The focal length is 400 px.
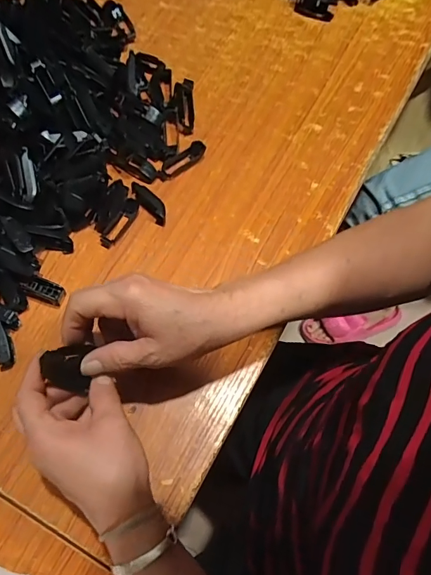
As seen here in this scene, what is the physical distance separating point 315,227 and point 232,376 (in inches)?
7.08

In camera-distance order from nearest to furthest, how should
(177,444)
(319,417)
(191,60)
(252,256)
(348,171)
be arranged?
(177,444), (319,417), (252,256), (348,171), (191,60)

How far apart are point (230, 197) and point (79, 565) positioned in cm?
38.1

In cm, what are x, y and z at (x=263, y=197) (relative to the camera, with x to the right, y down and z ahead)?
(4.7, -8.7, 45.8)

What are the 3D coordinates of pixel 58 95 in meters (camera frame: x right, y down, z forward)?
(-0.173, -0.199, 0.464)

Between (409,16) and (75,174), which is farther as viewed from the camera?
(409,16)

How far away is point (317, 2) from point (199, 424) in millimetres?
516

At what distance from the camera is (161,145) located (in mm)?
471

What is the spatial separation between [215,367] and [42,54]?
1.357 ft

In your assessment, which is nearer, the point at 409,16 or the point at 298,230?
the point at 298,230

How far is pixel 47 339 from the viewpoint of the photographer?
1.217 ft

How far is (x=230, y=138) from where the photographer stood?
1.619 ft

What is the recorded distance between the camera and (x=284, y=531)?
34.7 cm

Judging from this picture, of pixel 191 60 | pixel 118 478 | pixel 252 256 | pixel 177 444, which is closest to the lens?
pixel 118 478

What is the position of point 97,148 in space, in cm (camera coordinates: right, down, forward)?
(-12.8, -13.9, 44.5)

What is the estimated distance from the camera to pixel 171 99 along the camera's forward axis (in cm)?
51.0

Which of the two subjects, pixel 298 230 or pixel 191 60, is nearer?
pixel 298 230

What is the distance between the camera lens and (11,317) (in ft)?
1.197

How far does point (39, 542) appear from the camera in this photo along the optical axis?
0.286 metres

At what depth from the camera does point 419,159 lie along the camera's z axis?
2.285 feet

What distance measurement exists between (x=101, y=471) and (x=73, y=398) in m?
0.083

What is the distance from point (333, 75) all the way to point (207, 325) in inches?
14.83

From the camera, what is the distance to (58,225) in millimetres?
413
